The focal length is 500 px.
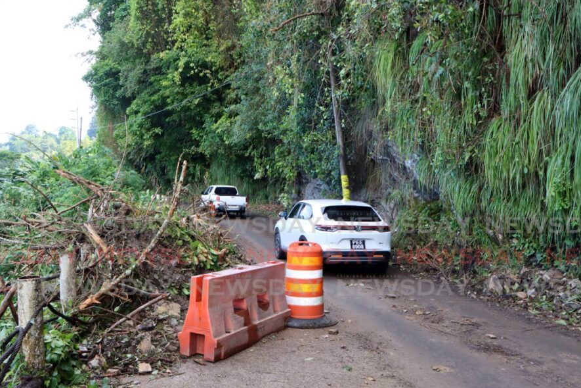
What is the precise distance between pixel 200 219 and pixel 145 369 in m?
4.46

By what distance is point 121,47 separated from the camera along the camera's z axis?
3139 centimetres

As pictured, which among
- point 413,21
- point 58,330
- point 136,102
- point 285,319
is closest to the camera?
point 58,330

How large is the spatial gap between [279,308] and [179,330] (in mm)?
1446

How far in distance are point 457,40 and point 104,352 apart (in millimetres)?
8051

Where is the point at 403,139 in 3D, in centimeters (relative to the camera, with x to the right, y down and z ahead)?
(260, -125, 1155)

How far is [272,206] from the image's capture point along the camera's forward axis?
2723 centimetres

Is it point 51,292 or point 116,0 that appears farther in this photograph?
point 116,0

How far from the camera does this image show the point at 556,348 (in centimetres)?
644

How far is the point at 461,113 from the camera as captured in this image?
9.93 m

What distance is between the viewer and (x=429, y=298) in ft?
30.0

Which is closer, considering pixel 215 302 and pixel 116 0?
pixel 215 302

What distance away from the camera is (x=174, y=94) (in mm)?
28881

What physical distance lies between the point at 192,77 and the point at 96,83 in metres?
9.05

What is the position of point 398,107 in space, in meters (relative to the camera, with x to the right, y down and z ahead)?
(2.43, -1.94, 11.26)

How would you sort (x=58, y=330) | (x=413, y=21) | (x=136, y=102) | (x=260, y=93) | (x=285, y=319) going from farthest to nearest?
1. (x=136, y=102)
2. (x=260, y=93)
3. (x=413, y=21)
4. (x=285, y=319)
5. (x=58, y=330)

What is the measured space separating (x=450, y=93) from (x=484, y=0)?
1844 millimetres

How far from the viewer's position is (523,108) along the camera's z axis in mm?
8446

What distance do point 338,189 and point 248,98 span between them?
737 centimetres

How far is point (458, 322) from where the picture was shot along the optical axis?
24.9 ft

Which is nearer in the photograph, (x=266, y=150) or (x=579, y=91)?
(x=579, y=91)

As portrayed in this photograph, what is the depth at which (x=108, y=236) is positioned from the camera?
7909mm

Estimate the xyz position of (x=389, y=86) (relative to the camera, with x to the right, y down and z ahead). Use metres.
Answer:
(2.29, -2.48, 11.60)
